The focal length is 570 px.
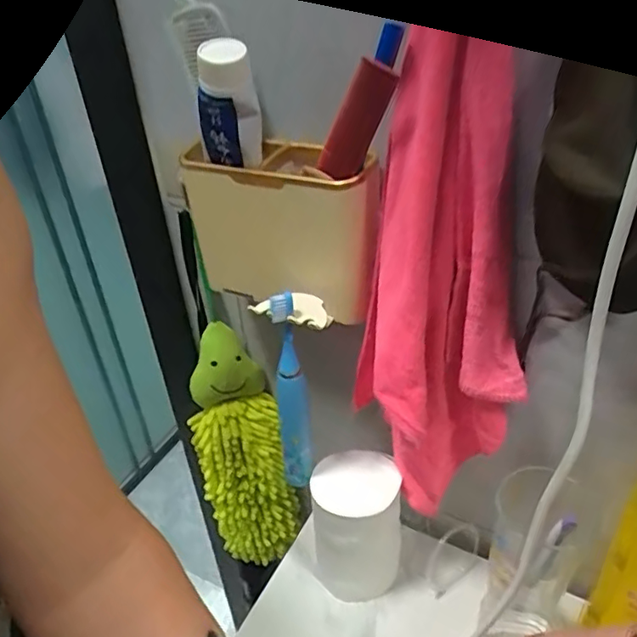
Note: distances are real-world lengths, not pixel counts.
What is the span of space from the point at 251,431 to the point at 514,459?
10.39 inches

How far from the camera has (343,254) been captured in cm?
39.8

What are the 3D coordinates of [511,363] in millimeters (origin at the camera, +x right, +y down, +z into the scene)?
(141, 33, 414)

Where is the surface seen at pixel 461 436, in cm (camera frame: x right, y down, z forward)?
(11.6, 9.6, 45.8)

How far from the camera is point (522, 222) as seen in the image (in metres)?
0.34

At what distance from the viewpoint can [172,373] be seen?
0.66 meters

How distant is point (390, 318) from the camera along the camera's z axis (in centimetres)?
38.0

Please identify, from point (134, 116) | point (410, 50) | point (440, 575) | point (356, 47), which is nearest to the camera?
point (410, 50)

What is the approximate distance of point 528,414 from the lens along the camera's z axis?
0.47m

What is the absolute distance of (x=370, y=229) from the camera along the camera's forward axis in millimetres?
378

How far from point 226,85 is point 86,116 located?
21.3 cm

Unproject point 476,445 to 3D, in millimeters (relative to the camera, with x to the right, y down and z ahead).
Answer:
(129, 104, 465)

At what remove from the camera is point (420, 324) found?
365 millimetres

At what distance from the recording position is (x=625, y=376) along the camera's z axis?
420mm

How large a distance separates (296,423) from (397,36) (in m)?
0.29

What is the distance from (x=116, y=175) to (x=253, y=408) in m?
0.26

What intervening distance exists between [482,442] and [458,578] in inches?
6.55

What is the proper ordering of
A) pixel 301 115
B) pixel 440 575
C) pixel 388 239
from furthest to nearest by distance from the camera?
1. pixel 440 575
2. pixel 301 115
3. pixel 388 239

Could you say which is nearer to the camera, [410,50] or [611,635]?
[410,50]

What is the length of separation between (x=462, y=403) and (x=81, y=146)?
0.41 m

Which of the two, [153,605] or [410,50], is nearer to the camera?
[410,50]

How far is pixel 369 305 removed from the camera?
15.94 inches

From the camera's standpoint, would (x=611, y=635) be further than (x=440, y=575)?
No
